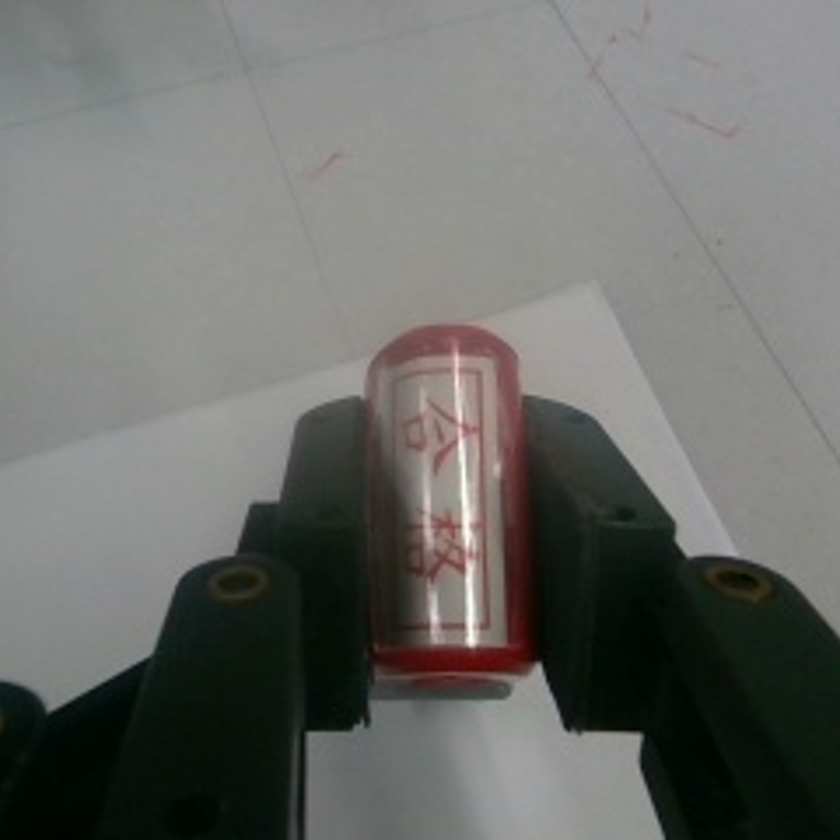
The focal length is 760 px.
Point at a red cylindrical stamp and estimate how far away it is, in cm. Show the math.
Position in the image: (446, 509)
Edges: (441, 326), (454, 672)
Span in pixels = √((454 − 441)² + (672 − 326)²) = 346 px
Actual span ≈ 4.3 cm
Distance = focal length × actual span / span in pixels = 760 × 4.3 / 346 = 9.4 cm
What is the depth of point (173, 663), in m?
0.061
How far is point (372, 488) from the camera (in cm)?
9.5
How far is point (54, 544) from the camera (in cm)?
15.5
